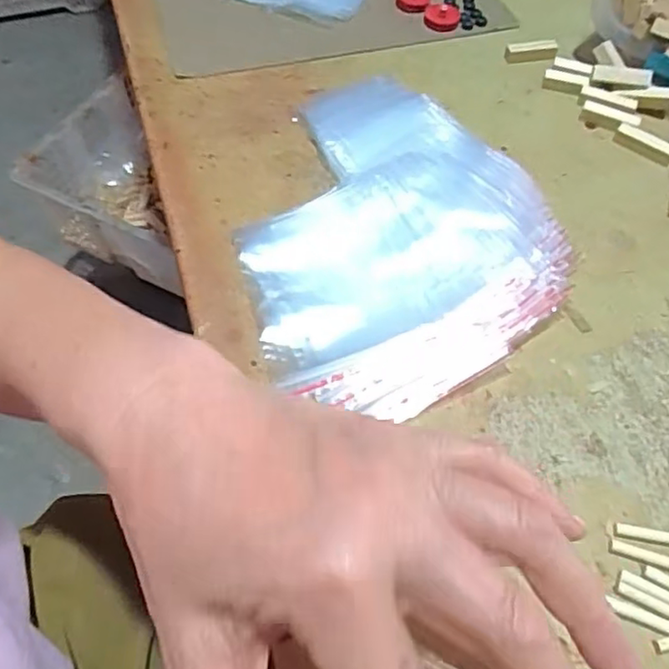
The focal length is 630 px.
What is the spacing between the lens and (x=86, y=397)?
0.208 metres

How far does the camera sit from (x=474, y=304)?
349mm

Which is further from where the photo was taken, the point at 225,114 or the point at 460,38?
the point at 460,38

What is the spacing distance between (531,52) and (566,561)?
1.408ft

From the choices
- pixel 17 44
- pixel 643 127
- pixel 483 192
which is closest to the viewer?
pixel 483 192

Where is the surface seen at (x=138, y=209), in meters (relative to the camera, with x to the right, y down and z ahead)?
(-0.318, -0.204, 1.009)

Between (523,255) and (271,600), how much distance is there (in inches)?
10.53

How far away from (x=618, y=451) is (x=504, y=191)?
0.169 m

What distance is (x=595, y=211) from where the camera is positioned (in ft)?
1.354

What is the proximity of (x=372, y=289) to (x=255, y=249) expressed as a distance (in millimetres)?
77

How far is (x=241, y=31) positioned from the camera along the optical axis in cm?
51.0

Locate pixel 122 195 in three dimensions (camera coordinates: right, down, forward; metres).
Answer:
(-0.362, -0.240, 1.062)

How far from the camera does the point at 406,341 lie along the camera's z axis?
33.5 centimetres

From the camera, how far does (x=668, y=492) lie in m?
0.315

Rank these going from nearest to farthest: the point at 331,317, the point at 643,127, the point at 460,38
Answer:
the point at 331,317 < the point at 643,127 < the point at 460,38

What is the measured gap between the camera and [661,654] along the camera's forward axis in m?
0.278

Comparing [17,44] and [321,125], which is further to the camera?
[17,44]

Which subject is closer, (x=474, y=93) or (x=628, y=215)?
(x=628, y=215)

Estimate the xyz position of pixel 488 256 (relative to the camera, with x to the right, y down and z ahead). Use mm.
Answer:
(89, -46, 364)

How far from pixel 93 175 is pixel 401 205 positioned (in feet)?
2.708

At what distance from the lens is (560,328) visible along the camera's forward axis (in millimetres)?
360

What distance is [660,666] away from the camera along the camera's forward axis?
0.276 m

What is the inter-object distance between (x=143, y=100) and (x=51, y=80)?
1.392 m
